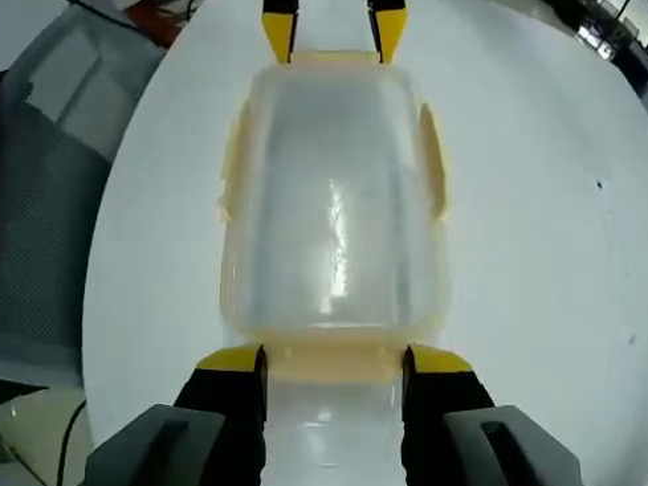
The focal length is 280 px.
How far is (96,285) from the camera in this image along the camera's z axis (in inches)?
7.85

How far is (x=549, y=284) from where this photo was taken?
19.6 centimetres

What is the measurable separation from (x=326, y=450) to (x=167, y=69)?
452 mm

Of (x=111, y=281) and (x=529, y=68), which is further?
(x=529, y=68)

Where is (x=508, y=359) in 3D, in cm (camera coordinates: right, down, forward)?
(14.9, 9.8, 17.9)

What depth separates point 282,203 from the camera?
7.60 inches

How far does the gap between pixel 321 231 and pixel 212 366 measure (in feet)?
0.384

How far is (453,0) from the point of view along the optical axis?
1.151ft

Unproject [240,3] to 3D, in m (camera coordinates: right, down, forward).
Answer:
(-0.147, -0.407, 0.334)

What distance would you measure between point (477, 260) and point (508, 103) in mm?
216

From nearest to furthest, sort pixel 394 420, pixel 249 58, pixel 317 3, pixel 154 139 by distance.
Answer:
pixel 394 420, pixel 154 139, pixel 249 58, pixel 317 3

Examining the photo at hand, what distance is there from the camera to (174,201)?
0.222 m

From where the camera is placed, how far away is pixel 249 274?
7.01 inches

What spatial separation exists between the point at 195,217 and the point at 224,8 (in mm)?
396

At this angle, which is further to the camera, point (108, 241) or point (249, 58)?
point (249, 58)

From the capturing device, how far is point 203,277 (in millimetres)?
203

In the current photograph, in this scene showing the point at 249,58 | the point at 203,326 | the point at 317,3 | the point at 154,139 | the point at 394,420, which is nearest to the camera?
the point at 394,420

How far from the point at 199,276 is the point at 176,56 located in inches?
12.50

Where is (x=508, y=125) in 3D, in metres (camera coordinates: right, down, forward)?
(0.209, -0.130, 0.247)

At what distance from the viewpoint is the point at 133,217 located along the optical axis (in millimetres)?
218

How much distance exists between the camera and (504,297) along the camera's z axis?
0.195 meters

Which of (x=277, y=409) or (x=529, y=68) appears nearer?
(x=277, y=409)
